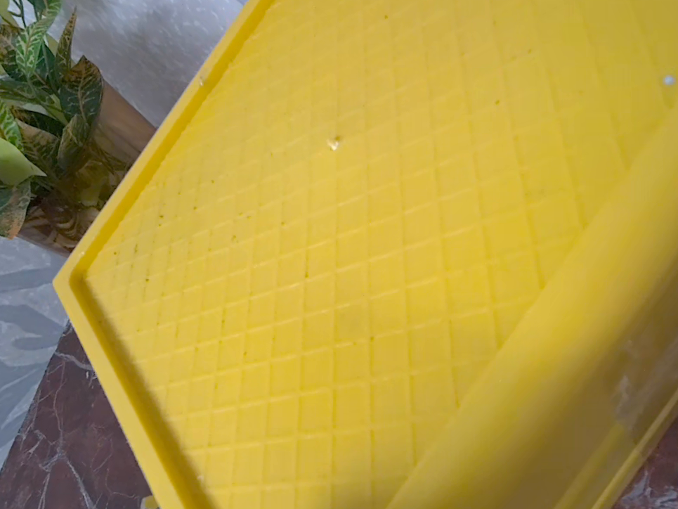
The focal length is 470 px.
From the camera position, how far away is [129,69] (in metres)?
0.602

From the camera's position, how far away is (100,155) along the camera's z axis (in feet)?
1.480

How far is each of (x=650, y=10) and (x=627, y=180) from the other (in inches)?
1.78

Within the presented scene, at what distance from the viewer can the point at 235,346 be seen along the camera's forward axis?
14.4 centimetres

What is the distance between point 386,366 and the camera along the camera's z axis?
114 mm

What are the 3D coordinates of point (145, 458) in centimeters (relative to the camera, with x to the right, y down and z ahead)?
(-5.7, 5.7, 13.8)

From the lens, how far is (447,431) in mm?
79

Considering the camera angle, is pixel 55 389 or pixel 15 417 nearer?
pixel 55 389

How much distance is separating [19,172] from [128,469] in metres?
0.272

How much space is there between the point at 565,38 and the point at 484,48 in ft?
0.072

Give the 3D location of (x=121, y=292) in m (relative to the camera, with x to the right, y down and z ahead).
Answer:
(-0.083, 0.015, 0.189)

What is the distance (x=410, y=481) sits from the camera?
0.079 metres

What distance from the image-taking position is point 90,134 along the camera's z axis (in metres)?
0.432

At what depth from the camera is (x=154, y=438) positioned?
0.141m

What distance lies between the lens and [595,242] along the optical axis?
3.15 inches

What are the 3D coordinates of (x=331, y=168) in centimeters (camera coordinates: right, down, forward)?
(-0.2, -2.4, 15.1)

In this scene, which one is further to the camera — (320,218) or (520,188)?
(320,218)

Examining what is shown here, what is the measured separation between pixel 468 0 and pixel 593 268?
0.096 meters

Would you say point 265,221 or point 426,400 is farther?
point 265,221

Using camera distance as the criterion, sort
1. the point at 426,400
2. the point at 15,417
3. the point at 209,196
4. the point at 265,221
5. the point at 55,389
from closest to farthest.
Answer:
the point at 426,400, the point at 265,221, the point at 209,196, the point at 55,389, the point at 15,417

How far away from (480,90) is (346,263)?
0.055m

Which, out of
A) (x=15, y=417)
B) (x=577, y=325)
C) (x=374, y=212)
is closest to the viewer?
(x=577, y=325)
